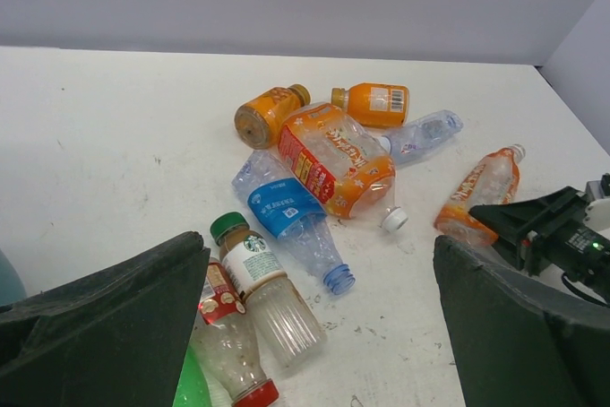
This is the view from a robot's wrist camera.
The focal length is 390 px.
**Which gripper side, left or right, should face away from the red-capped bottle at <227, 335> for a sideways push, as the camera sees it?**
right

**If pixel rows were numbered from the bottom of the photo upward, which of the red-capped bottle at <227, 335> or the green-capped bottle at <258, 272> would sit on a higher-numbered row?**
the green-capped bottle

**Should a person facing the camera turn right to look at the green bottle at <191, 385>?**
yes

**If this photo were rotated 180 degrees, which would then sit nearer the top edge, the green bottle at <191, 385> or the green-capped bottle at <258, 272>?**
the green bottle

